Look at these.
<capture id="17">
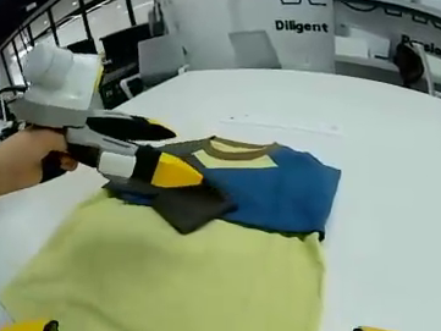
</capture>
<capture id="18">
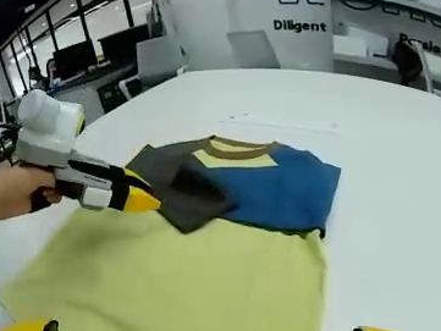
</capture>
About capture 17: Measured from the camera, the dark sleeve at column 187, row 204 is 33.3 cm away.
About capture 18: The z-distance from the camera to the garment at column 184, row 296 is 21.8 cm.
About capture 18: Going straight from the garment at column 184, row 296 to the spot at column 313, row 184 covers 21.8 cm.
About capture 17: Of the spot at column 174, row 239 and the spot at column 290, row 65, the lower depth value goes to the spot at column 174, row 239.
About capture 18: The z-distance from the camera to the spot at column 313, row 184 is 33.2 cm.
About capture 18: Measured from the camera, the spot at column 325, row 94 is 70.0 cm away.
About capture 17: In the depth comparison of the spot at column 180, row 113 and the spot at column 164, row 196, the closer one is the spot at column 164, row 196.
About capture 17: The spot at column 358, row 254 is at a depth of 23.7 cm.
